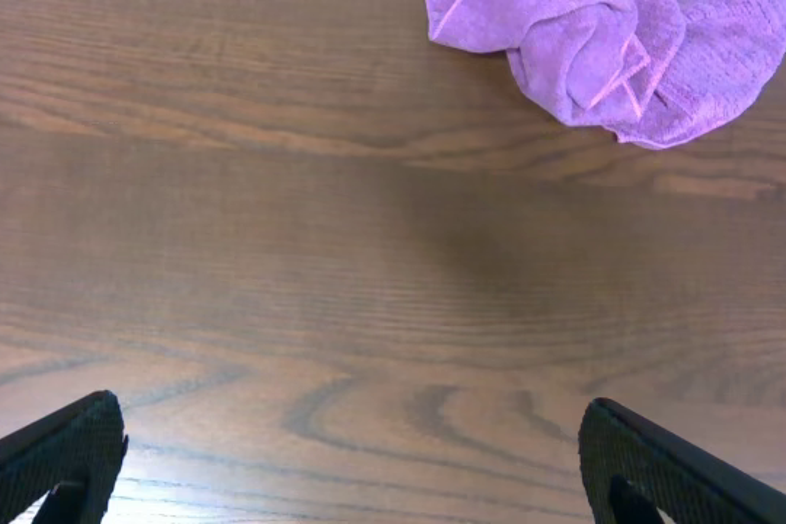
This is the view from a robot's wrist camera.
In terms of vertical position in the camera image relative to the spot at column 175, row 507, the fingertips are further up.
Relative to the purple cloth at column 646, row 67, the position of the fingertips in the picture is lower.
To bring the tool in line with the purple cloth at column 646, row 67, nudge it right.
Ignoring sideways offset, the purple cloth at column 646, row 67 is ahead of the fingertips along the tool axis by 364mm.
